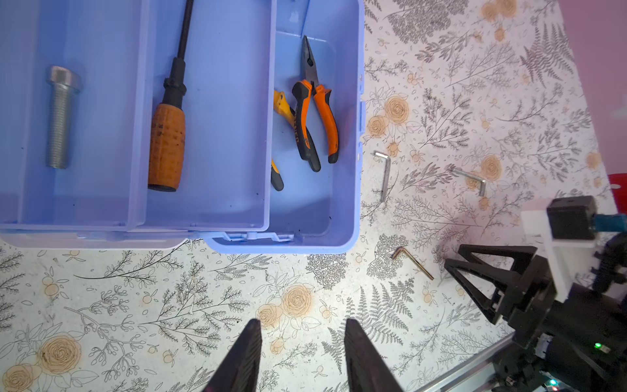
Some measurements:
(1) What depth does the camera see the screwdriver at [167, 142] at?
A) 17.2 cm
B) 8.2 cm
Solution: A
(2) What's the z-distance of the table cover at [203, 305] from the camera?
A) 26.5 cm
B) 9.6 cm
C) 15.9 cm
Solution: A
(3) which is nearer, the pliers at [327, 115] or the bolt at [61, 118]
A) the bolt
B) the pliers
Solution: A
